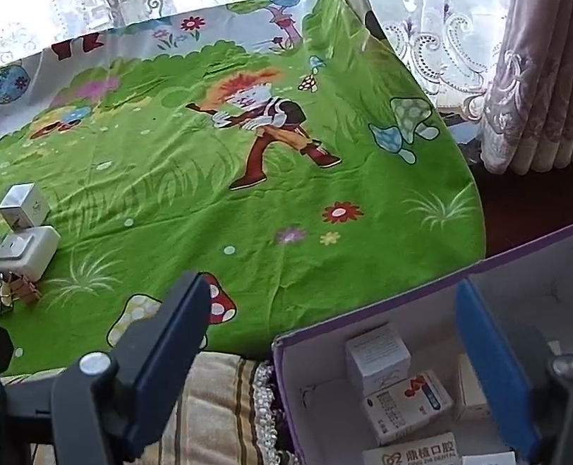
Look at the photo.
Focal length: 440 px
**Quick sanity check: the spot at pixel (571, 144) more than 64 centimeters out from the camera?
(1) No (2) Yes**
(2) Yes

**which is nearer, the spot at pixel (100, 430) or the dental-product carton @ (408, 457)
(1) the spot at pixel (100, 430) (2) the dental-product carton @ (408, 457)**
(1) the spot at pixel (100, 430)

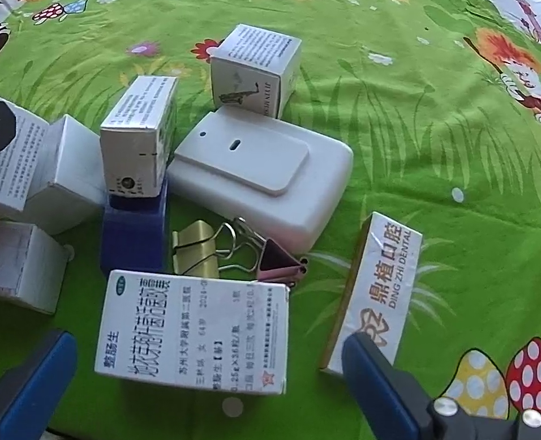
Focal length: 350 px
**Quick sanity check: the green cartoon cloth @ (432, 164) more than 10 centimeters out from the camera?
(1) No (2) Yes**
(2) Yes

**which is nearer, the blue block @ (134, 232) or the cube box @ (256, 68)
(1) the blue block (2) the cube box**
(1) the blue block

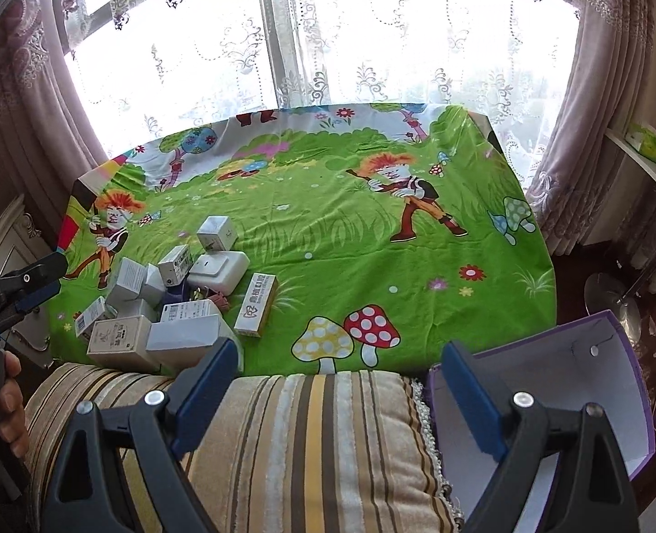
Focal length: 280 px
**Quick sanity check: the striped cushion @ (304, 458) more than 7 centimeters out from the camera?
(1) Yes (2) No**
(1) Yes

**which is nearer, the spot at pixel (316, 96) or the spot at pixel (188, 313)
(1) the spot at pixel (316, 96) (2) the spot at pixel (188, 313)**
(2) the spot at pixel (188, 313)

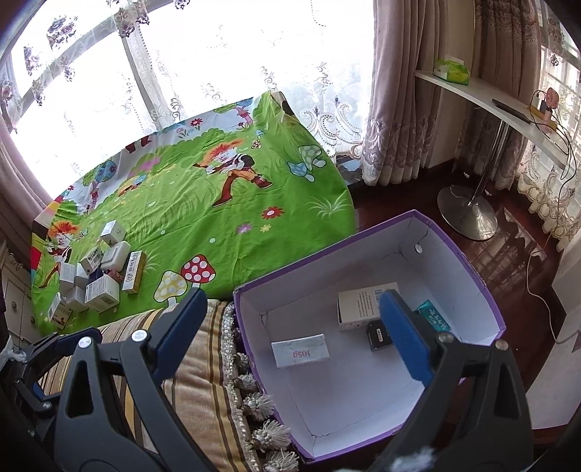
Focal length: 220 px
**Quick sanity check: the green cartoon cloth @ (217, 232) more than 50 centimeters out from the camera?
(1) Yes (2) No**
(2) No

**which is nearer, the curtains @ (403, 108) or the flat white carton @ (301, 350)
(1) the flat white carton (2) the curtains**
(1) the flat white carton

